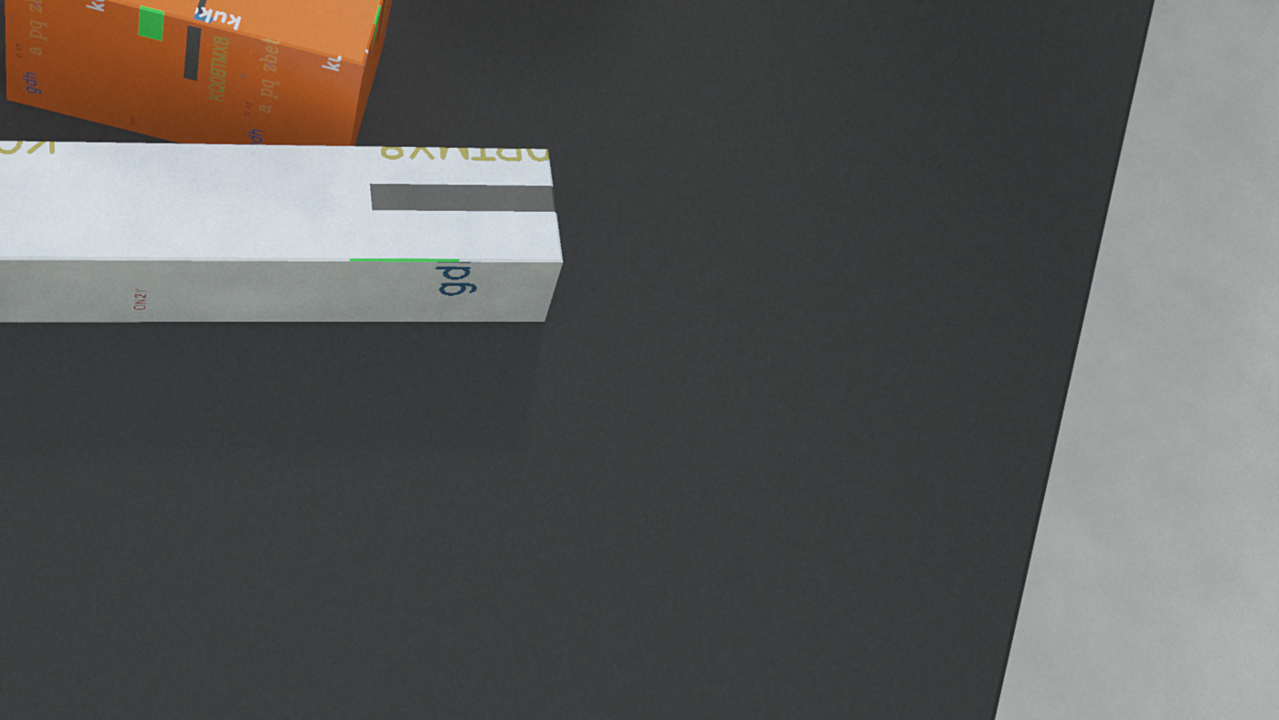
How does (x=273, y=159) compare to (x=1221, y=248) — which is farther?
(x=1221, y=248)

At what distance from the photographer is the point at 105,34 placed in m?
0.85

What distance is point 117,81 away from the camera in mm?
867

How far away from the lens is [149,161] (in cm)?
83.8

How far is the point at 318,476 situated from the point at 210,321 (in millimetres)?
68

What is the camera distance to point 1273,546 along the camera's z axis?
1.65 meters

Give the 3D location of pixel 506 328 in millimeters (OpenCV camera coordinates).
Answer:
(-46, -11, 878)

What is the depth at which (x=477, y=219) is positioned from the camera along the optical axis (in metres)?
0.85

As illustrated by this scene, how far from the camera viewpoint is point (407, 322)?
2.857 feet

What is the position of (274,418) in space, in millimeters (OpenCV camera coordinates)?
(-121, 19, 841)

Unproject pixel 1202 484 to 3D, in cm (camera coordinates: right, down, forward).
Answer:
(36.7, 8.1, 166.0)

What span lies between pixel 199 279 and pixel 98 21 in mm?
93

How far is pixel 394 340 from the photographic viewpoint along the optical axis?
86.6cm

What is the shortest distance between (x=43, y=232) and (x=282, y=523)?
12.1 centimetres

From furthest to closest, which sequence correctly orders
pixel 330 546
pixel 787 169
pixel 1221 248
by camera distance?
1. pixel 1221 248
2. pixel 787 169
3. pixel 330 546

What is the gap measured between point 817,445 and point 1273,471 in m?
0.88

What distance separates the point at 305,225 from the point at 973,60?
290 millimetres

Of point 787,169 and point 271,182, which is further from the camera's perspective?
point 787,169

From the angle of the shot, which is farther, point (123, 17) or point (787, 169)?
point (787, 169)

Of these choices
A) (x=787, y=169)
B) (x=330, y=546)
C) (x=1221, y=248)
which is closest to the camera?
(x=330, y=546)

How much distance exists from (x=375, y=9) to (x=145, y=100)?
8.9cm

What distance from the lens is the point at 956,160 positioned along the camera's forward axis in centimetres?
95.7

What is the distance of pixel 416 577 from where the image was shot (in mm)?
821
